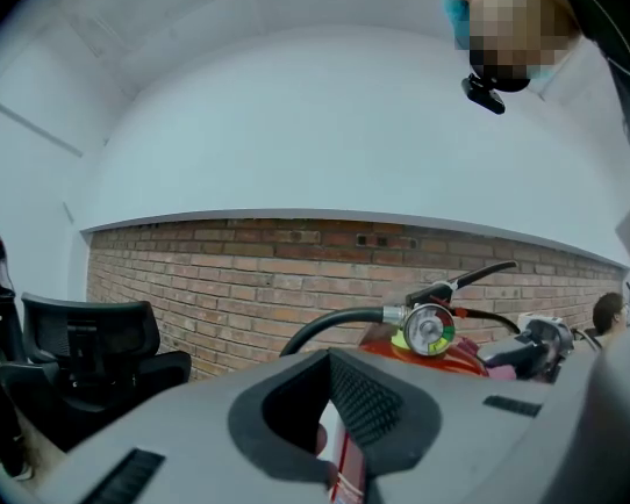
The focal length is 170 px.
Operator: Please report the distance between the lens and the pressure gauge near <430, 329>. Answer in a sentence.
Robot: The z-distance from the camera to the pressure gauge near <430, 329> is 0.100 m.
Operator: What's the camera depth reading for the spot at <280, 170>? Answer in a sentence.
Robot: Relative to the camera, the spot at <280, 170> sits at a depth of 0.571 m.
Operator: closer one? the spot at <366, 157> / the spot at <333, 235>
Answer in a sentence.
Robot: Comparing the spot at <366, 157> and the spot at <333, 235>, the smaller distance from the camera belongs to the spot at <366, 157>.
